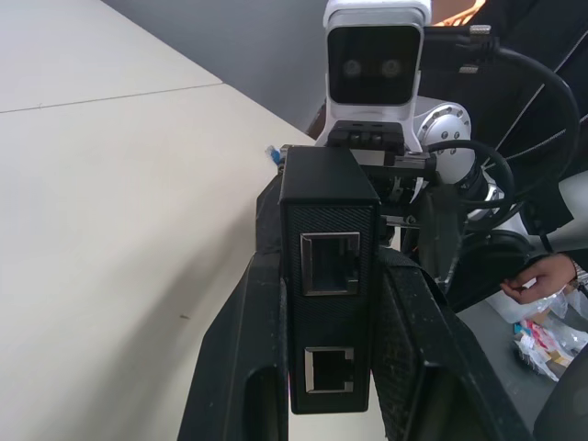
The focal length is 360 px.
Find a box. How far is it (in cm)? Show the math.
Pixel: (331, 276)
Opposite edges: (285, 279), (374, 279)
Size in the image = 374 - 285 = 89 px
Physical size ≈ 2.0 cm
Depth = focal length * physical size / size in the image = 360 * 2.0 / 89 = 8.1 cm
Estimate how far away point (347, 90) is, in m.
0.165
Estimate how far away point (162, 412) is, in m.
0.195
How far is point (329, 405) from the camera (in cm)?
8.9
